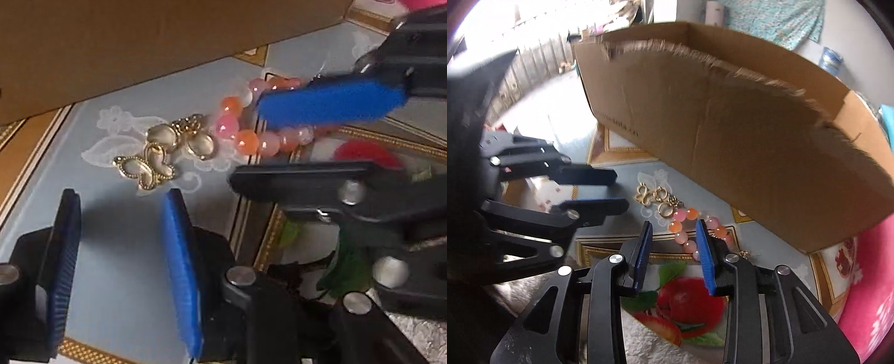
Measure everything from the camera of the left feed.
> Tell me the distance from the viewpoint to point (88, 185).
12.7 centimeters
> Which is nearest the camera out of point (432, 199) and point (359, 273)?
point (432, 199)
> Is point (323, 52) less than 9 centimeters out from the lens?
no
